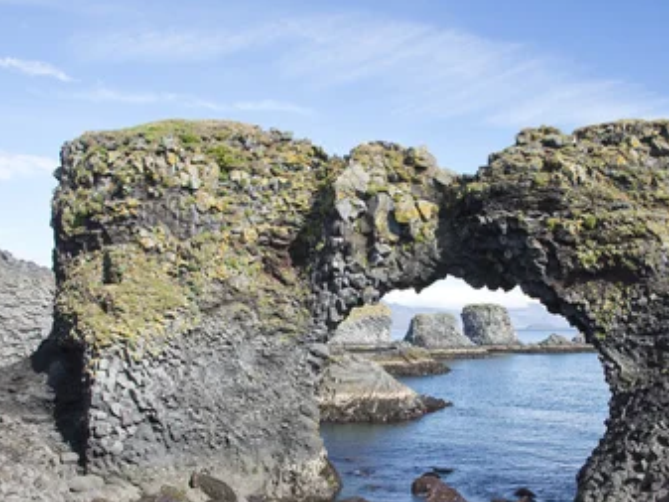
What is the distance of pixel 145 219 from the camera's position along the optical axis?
22.9 m

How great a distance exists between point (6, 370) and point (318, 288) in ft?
29.5

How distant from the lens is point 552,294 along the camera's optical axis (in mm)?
21130

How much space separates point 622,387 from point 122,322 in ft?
40.2

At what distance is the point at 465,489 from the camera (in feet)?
90.0

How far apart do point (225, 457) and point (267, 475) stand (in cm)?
120

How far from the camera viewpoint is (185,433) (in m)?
22.1

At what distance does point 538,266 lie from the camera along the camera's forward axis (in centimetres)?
2095

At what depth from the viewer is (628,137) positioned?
20.9m

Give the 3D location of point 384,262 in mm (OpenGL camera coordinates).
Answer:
(1281, -309, -22280)

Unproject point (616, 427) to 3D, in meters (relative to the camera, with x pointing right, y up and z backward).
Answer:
(6.46, -4.05, -19.35)

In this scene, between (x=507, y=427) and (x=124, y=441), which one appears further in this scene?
(x=507, y=427)

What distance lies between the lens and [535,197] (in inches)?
818

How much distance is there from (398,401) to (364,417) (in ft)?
7.72

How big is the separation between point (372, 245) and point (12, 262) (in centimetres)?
2247

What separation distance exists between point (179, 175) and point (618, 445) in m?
12.7

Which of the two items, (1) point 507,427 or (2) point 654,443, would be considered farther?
(1) point 507,427

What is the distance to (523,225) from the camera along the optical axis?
20.8 meters

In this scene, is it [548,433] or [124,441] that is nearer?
[124,441]

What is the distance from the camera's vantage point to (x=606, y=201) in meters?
20.4

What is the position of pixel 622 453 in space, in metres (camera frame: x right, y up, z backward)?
(6.32, -4.45, -18.51)

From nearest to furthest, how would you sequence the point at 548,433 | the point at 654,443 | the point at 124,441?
the point at 654,443, the point at 124,441, the point at 548,433

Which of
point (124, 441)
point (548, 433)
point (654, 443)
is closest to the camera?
point (654, 443)
